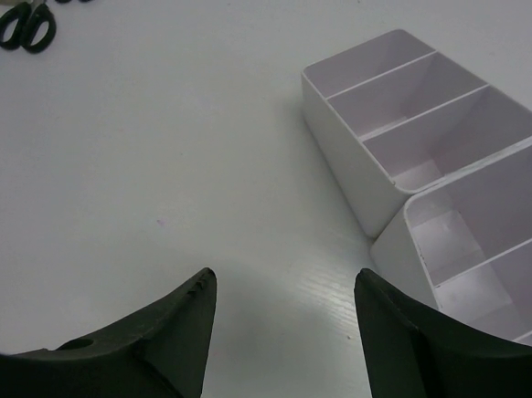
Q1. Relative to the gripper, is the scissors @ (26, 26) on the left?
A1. Yes.

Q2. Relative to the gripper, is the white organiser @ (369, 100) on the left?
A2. No.

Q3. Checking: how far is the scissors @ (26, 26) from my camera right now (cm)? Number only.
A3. 39.5

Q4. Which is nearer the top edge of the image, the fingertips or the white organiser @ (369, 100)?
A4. The white organiser @ (369, 100).

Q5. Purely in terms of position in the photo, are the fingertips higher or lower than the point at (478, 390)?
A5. Higher.

